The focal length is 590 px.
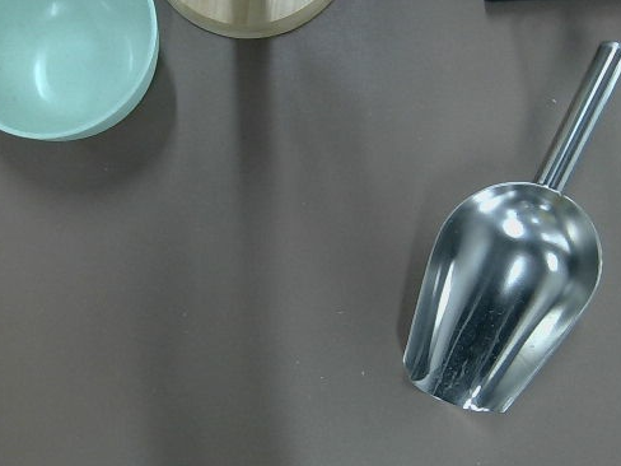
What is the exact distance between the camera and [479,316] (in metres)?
0.371

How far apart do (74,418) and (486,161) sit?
1.084 feet

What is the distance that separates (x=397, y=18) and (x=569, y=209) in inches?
6.93

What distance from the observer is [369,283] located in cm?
39.9

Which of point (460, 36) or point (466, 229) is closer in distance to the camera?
point (466, 229)

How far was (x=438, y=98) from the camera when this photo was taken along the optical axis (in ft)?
1.346

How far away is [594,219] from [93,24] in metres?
0.371

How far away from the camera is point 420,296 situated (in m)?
0.374

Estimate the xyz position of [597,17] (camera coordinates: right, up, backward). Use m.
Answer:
(0.198, 0.149, -0.413)

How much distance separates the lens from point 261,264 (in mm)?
401

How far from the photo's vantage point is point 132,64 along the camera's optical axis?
408 millimetres

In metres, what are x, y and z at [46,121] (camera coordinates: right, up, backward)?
(-0.180, 0.076, -0.397)

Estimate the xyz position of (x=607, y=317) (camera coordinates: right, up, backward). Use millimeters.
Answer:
(196, -56, -393)

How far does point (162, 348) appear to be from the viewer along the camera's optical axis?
15.63 inches

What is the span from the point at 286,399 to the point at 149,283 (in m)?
0.122

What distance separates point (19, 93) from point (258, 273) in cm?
20.5

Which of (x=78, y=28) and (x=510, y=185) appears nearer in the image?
(x=510, y=185)

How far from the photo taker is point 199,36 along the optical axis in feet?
1.374

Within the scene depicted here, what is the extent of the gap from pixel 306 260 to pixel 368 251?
0.043 m

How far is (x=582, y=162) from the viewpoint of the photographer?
1.325ft

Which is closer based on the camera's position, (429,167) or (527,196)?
(527,196)
